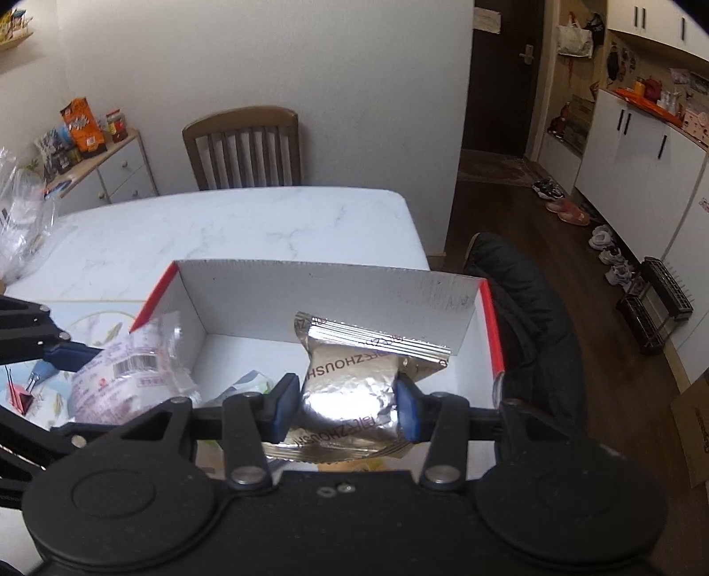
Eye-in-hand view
Measured from the camera, the farther of the surface at (543, 307) and the surface at (218, 509) is the surface at (543, 307).
Checking the surface at (281, 174) against the surface at (509, 141), the one with less depth is the surface at (281, 174).
In this image, the depth of the surface at (568, 123) is roughly 1790 mm.
Along the camera's viewing axis, the surface at (387, 413) is 132 mm out.
The surface at (568, 123) lies at a distance from the surface at (543, 307) of about 2471 mm.
